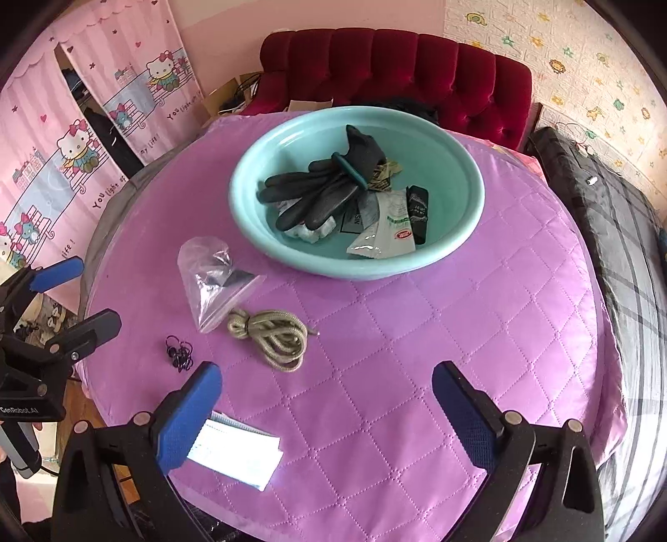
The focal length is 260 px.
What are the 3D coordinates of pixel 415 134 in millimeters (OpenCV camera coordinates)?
(114, -204, 279)

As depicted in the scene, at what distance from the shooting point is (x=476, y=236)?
0.945 ft

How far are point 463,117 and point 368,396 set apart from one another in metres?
1.145

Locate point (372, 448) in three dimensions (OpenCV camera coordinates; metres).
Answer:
(0.041, 0.152, 0.208)

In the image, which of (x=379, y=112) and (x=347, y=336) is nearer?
(x=347, y=336)

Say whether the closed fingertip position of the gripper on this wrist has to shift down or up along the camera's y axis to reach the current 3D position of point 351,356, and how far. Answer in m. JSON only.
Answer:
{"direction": "down", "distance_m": 0.031}

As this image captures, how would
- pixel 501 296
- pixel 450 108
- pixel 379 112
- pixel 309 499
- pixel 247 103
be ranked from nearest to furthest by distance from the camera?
pixel 309 499
pixel 501 296
pixel 379 112
pixel 450 108
pixel 247 103

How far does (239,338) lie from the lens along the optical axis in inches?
9.91

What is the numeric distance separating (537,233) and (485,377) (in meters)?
0.230

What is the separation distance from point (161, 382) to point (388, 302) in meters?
0.294

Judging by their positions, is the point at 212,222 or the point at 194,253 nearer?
the point at 194,253

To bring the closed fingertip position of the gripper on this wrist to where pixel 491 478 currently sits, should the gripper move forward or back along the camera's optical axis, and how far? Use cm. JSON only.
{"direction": "back", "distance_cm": 8.8}

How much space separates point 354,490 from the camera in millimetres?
191

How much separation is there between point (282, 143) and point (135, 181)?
0.373 m

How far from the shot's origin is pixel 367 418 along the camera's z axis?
222 mm

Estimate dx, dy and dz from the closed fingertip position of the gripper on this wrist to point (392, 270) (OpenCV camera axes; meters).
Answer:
(0.045, -0.050, 0.051)

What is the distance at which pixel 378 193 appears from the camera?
294 millimetres

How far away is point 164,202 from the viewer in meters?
0.380

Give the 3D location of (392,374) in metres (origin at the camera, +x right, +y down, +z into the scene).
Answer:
(0.063, 0.083, 0.237)

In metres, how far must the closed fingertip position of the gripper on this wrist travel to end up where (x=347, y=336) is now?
0.133

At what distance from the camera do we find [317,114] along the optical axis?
293mm

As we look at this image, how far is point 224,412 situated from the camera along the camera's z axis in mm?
238

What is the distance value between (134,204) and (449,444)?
0.637m

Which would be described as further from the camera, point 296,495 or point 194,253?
point 194,253

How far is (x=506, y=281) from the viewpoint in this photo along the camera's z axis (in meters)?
0.255

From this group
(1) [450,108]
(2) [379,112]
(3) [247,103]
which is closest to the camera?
(2) [379,112]

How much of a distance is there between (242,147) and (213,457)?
0.493 m
